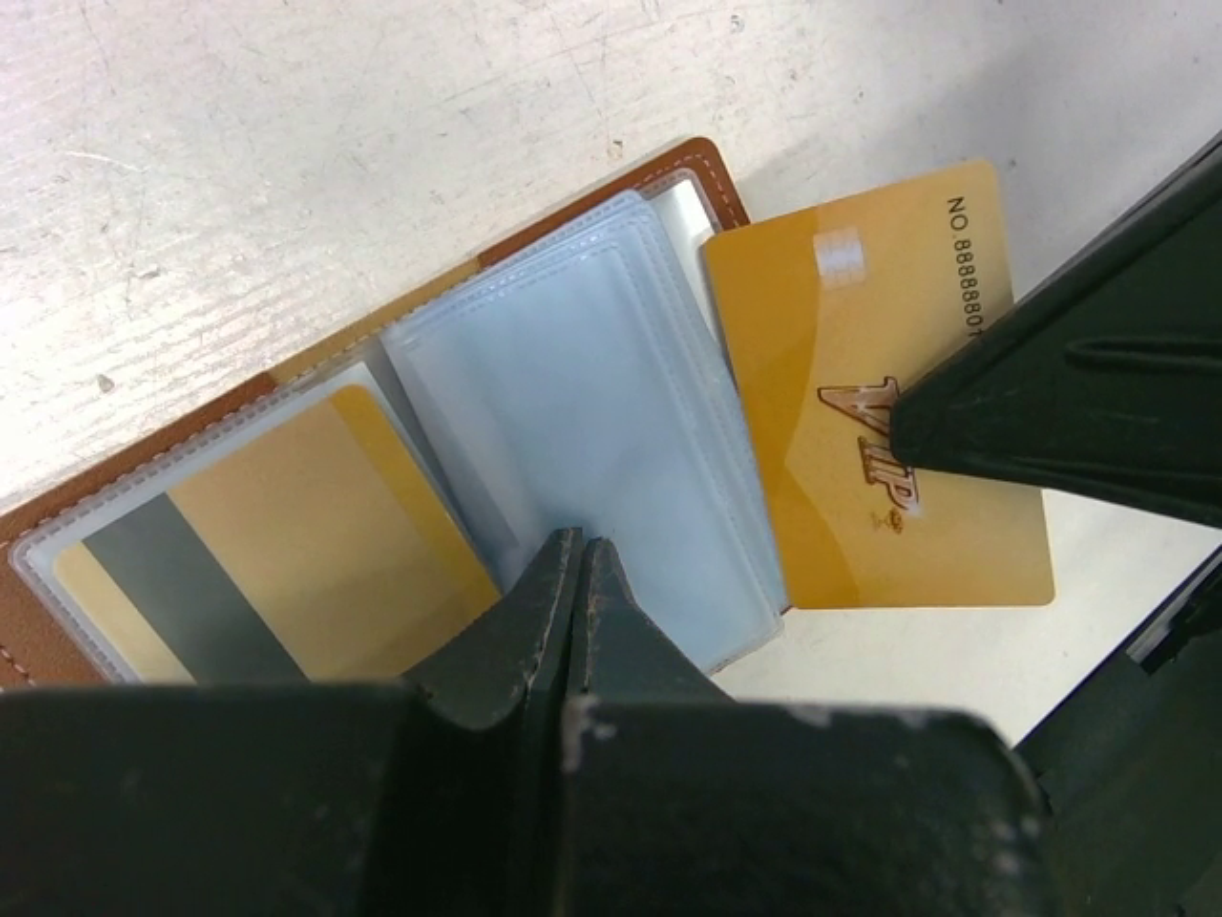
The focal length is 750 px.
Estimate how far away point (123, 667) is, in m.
0.113
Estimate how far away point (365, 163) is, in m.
0.138
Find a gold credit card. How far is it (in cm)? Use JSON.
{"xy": [846, 297], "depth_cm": 13.9}
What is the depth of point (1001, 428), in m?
0.128
